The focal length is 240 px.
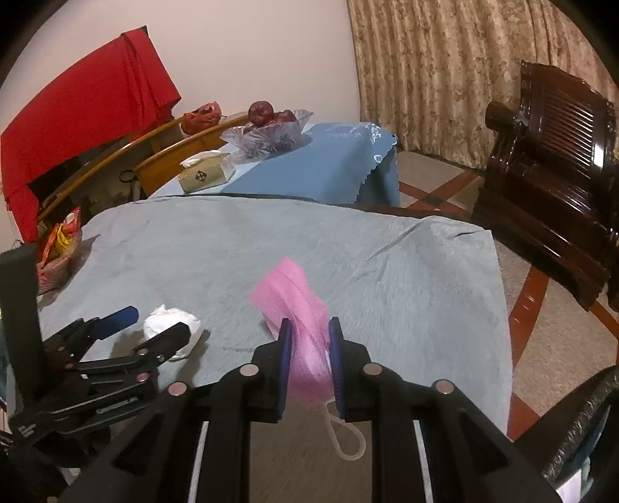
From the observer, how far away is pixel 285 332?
4.18 inches

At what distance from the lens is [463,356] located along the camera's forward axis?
0.444 ft

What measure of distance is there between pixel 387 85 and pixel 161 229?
216.2cm

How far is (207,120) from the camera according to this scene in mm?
1038

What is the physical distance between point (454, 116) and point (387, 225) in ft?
6.022

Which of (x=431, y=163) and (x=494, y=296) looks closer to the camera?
(x=494, y=296)

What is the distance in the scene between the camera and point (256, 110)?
522 mm

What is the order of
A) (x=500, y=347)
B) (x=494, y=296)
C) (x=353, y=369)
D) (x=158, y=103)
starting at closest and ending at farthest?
(x=353, y=369), (x=500, y=347), (x=494, y=296), (x=158, y=103)

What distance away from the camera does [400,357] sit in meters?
0.153

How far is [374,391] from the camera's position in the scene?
0.070 m

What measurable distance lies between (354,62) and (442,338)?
250.0 cm

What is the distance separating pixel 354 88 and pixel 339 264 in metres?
2.355

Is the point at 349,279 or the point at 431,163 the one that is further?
the point at 431,163

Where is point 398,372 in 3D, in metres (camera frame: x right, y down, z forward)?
(0.062, 0.075, 0.146)

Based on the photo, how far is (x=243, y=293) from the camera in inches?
9.13

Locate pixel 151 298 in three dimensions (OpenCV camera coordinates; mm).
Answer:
(-201, 44, 252)

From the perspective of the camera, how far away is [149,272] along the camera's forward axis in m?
0.295

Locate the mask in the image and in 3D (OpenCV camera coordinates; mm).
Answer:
(294, 302), at (-8, 21, 128)
